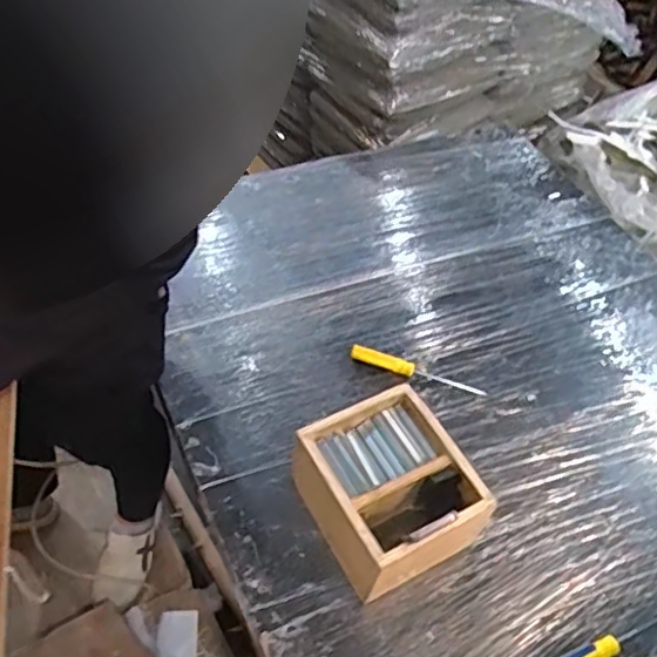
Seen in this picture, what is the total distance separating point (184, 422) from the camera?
107.7 centimetres

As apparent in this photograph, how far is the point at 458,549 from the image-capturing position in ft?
3.21

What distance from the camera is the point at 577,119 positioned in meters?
2.29

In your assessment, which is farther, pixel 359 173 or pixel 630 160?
pixel 630 160

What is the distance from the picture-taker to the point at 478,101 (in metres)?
2.09

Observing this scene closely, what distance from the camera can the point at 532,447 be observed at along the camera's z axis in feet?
3.63

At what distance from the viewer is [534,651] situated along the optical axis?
0.90m

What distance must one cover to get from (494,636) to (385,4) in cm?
139.6

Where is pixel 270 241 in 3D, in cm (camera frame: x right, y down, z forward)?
(-11.6, -17.5, 136.7)

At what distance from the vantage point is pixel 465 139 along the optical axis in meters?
1.70

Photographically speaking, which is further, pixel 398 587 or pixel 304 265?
pixel 304 265

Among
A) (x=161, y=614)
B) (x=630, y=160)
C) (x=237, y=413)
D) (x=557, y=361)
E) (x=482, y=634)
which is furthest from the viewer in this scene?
(x=630, y=160)

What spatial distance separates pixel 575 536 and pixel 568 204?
815 millimetres

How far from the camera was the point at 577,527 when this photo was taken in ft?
3.35

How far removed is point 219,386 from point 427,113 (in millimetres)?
1192

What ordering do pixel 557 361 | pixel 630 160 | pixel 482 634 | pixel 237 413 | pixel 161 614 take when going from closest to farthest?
pixel 482 634, pixel 237 413, pixel 557 361, pixel 161 614, pixel 630 160

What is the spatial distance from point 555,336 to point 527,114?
4.205 ft

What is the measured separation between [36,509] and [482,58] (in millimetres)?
1650

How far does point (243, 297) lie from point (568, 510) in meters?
0.67

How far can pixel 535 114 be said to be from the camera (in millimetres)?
2282

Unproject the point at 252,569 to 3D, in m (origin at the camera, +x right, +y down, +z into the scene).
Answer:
(-0.104, 0.331, 0.937)

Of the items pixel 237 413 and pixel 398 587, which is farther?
pixel 237 413

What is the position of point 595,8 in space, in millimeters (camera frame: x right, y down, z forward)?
(788, -944, 2017)
